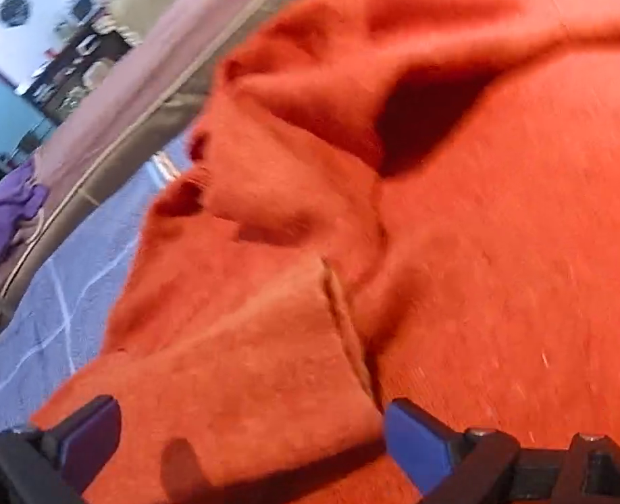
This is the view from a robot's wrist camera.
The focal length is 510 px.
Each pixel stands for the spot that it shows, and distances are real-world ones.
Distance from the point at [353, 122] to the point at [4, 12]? 4.920 metres.
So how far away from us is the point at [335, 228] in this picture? 0.255 metres.
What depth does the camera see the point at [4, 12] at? 3.668 metres.
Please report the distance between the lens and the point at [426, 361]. 0.191 metres.
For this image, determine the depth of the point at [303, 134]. 0.287 metres.
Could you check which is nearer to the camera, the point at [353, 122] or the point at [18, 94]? The point at [353, 122].
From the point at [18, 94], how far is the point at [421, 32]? 4.783 metres.
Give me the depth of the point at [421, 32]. 0.311 metres.
